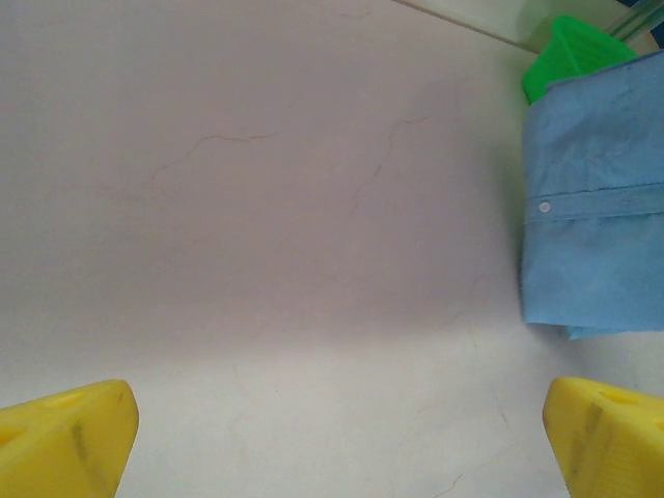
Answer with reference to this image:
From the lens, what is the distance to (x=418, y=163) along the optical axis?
486 mm

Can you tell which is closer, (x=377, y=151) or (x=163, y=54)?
(x=163, y=54)

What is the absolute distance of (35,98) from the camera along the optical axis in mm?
311

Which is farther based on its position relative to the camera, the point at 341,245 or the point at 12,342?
the point at 341,245

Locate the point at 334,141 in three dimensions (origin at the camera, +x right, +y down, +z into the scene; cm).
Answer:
(0.2, -11.4, 43.7)

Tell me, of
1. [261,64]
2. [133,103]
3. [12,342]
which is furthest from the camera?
[261,64]

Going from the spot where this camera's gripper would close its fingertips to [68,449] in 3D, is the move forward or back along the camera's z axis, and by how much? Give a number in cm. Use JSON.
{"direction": "back", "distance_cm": 2.1}

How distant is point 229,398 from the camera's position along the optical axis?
0.961 feet

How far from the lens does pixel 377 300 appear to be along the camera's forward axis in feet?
1.260

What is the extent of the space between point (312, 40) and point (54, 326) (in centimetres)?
40.5

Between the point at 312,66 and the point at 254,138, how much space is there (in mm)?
138

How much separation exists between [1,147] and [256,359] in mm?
238

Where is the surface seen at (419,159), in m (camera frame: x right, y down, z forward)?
(0.105, -0.107, 0.491)

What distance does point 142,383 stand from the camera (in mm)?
272

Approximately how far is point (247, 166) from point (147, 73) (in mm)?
121

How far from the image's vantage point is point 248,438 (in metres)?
0.289

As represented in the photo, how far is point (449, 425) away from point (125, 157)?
36.2 cm

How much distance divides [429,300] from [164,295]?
249 millimetres

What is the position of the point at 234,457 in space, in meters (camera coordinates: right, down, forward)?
(-0.067, 0.144, 0.280)

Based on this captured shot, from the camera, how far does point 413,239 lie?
17.14 inches

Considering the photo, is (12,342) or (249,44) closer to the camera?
(12,342)

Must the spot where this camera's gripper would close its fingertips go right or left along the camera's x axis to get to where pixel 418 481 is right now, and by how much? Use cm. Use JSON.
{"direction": "right", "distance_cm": 7.0}

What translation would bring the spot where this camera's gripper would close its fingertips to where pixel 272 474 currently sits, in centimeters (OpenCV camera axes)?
(-4.4, 12.5, 19.3)

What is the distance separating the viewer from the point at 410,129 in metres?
0.505

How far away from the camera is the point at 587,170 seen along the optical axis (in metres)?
0.424

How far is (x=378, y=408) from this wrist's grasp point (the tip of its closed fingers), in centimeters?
27.1

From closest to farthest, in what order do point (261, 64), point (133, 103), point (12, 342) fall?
point (12, 342), point (133, 103), point (261, 64)
